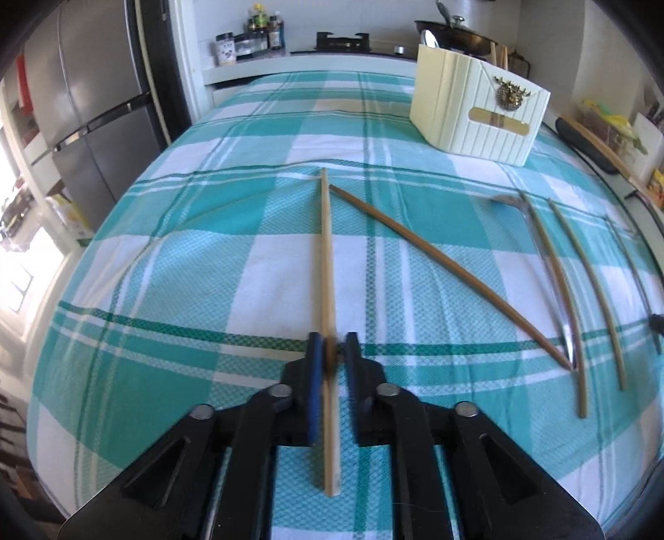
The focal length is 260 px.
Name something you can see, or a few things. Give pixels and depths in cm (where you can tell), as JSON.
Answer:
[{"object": "cream utensil holder", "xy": [477, 120], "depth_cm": 21.4}, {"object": "steel fridge", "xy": [83, 116]}, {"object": "checked tablecloth", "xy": [208, 249], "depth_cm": 16.7}, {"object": "metal spoon", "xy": [547, 271], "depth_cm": 15.5}, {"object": "light wooden chopstick", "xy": [325, 257], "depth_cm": 15.9}, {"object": "brown chopstick", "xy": [452, 267], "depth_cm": 15.5}]

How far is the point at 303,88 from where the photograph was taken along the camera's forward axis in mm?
427

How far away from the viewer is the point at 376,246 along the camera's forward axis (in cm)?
16.7

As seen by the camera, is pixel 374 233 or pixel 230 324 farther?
pixel 374 233

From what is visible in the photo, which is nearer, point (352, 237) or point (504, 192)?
point (352, 237)

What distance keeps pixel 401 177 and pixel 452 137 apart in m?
0.105

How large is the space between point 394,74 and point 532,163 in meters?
0.450

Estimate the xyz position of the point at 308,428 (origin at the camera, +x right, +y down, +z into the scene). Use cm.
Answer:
(-0.6, 4.3, 6.3)

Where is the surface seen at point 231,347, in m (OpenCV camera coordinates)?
(-0.053, 0.039, 0.127)

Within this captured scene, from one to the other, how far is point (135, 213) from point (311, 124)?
0.236 meters

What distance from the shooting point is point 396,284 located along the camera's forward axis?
15.0 cm

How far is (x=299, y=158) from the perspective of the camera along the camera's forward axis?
0.234m

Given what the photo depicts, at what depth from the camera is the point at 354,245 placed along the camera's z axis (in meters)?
0.167

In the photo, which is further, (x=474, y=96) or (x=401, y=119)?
(x=401, y=119)

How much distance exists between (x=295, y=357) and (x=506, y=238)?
7.31 inches

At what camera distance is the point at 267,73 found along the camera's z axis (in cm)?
52.6

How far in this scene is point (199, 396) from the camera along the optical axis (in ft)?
0.357

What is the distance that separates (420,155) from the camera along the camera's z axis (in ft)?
0.801
